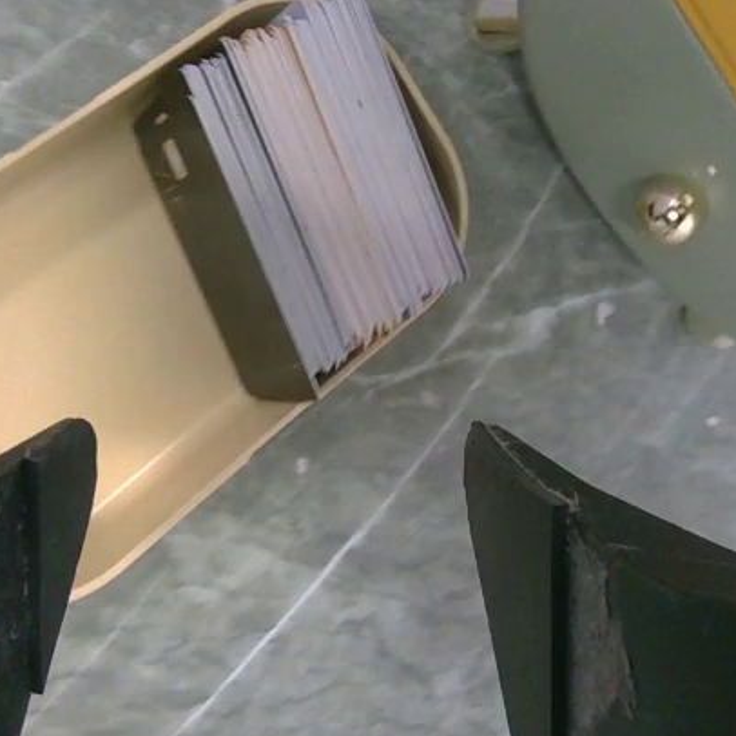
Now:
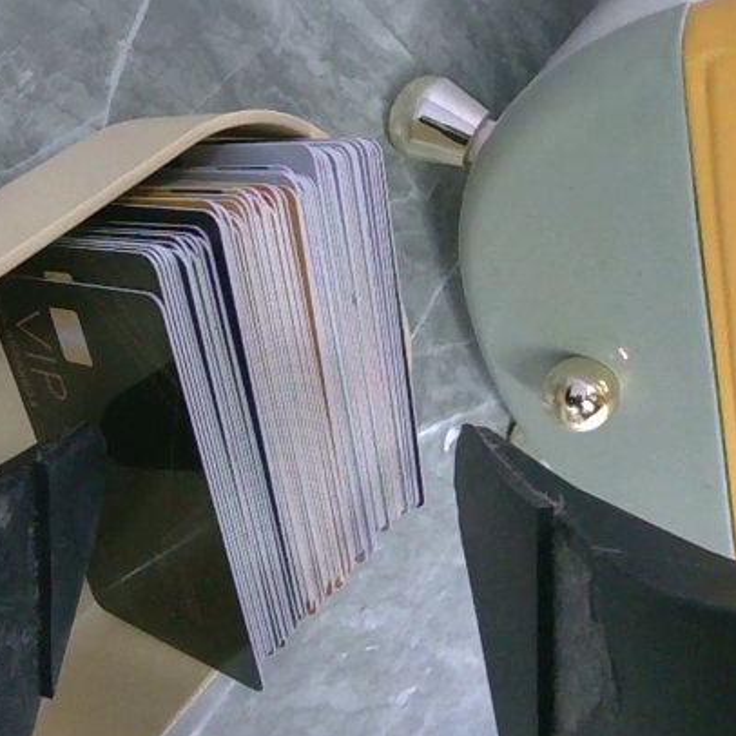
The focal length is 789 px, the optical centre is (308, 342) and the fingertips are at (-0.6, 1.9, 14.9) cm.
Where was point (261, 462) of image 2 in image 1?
[290, 215]
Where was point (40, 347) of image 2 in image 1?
[172, 178]
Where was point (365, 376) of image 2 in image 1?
[382, 160]
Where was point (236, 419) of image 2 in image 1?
[264, 183]
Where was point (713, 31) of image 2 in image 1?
out of view
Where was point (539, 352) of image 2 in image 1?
[627, 187]
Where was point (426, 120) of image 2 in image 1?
[489, 15]
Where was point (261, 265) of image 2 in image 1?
[273, 72]
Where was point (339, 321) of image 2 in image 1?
[348, 118]
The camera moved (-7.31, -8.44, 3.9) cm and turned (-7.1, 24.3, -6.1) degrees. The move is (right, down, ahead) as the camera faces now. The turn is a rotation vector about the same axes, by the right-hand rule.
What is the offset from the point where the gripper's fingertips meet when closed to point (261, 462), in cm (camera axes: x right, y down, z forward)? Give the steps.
Same point in image 1: (290, 215)
Lens distortion: small
Without the rotation = (290, 215) rotated by (7.1, -24.3, 6.1) degrees = (-54, 70)
Parallax in y = 70 - 462 = -392 px
Pixels from centre = 70 - 342 = -272 px
Depth = (focal length * move down - pixels from centre * move ahead) / parallax = (789 * (-8.44) - (-272) * 3.9) / (-392) = (-6659.16 - (-1060.8)) / (-392) = -5598.36 / (-392) = 14.3 cm
Right of the camera = (x - centre x) * depth / focal length = (261 - 308) * 14.3 / 789 = -0.9 cm
Down from the camera = (y - centre y) * depth / focal length = (462 - 342) * 14.3 / 789 = 2.2 cm
Offset = (right, down, depth) - fingertips = (-0.9, 2.2, 14.3) - (-0.6, 1.9, 14.9) = (-0.3, 0.3, -0.6) cm
Between the fingers? yes
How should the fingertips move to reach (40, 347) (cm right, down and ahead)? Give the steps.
Same point in image 1: (172, 178)
Lens distortion: small
Without the rotation = (172, 178) rotated by (7.1, -24.3, 6.1) degrees = (-209, -8)
Parallax in y = -8 - 347 = -355 px
Pixels from centre = -8 - 342 = -350 px
Depth = (focal length * move down - pixels from centre * move ahead) / parallax = (789 * (-8.44) - (-350) * 3.9) / (-355) = (-6659.16 - (-1365)) / (-355) = -5294.16 / (-355) = 14.9 cm
Right of the camera = (x - centre x) * depth / focal length = (40 - 308) * 14.9 / 789 = -5.1 cm
Down from the camera = (y - centre y) * depth / focal length = (347 - 342) * 14.9 / 789 = 0.1 cm
Offset = (right, down, depth) - fingertips = (-5.1, 0.1, 14.9) - (-0.6, 1.9, 14.9) = (-4.5, -1.8, 0.0) cm
Between the fingers? maybe
